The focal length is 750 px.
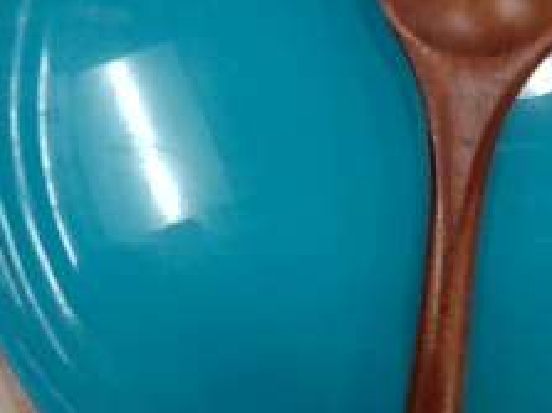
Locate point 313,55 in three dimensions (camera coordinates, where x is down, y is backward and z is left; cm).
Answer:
(-2.7, -13.3, -0.7)

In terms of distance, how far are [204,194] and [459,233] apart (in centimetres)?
4.5

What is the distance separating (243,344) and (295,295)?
0.012 m

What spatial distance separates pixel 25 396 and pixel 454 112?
91 mm

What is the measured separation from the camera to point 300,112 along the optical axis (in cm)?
13.3

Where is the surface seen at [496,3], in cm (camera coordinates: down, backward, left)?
(-3.2, -11.9, -3.5)

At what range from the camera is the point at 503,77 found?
12.0 cm

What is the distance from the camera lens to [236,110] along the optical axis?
0.439 feet

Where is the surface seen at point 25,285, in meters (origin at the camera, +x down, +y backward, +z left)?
(0.014, -0.133, 0.043)

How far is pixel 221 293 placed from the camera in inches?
5.23

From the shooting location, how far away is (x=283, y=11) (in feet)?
0.438

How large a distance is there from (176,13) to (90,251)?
4.5 centimetres

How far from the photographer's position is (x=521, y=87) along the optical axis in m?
0.121

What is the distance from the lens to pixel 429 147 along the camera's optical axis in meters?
0.125

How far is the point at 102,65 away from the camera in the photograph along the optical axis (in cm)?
13.6

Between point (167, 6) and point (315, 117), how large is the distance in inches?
1.31

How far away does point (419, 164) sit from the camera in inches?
5.13

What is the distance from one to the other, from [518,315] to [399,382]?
0.023 meters
